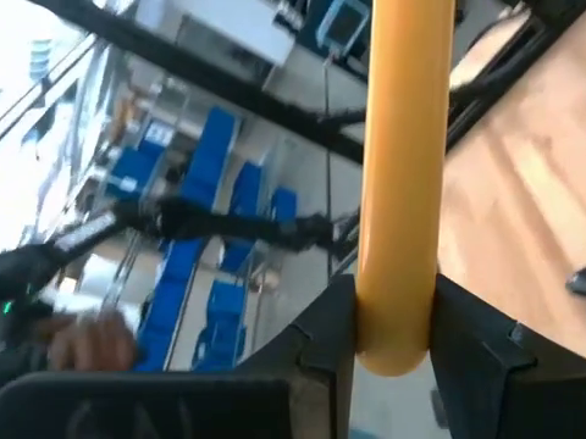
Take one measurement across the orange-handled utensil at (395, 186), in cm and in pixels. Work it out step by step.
Physical size ~ 1.7 cm
Edges: (362, 184), (440, 189)
Size in the image = sqrt((440 - 362)**2 + (189 - 184)**2) = 78 px
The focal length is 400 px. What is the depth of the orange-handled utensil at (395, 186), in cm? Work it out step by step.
Distance from the camera = focal length * physical size / size in the image = 400 * 1.7 / 78 = 8.7 cm
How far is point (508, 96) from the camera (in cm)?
63.8
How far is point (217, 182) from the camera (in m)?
3.788
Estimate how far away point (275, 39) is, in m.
4.926
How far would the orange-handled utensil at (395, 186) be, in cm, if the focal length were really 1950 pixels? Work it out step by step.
Distance from the camera = focal length * physical size / size in the image = 1950 * 1.7 / 78 = 42.5 cm
